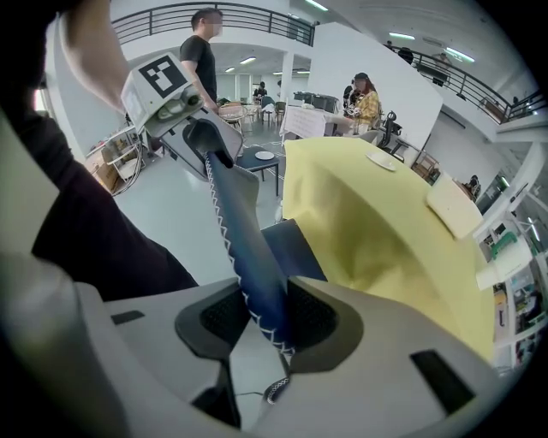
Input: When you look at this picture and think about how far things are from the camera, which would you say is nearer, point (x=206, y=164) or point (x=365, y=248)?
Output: The nearer to the camera, of point (x=206, y=164) and point (x=365, y=248), is point (x=206, y=164).
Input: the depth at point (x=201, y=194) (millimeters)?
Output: Looking through the camera, point (x=201, y=194) is about 1388 mm away.
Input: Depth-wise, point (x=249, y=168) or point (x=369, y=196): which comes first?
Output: In this photo, of point (x=249, y=168) and point (x=369, y=196), the one closer to the camera is point (x=369, y=196).
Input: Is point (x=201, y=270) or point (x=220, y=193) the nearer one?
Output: Between point (x=201, y=270) and point (x=220, y=193), the one closer to the camera is point (x=220, y=193).
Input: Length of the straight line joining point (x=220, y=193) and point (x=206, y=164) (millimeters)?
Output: Point (x=220, y=193) and point (x=206, y=164) are 82 mm apart.
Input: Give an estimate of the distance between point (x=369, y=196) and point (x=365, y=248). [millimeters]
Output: The Euclidean distance from point (x=369, y=196) to point (x=365, y=248) measures 147 mm.
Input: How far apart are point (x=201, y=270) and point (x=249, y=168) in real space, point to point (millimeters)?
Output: The direct distance between point (x=201, y=270) and point (x=249, y=168) works out to 863 mm.
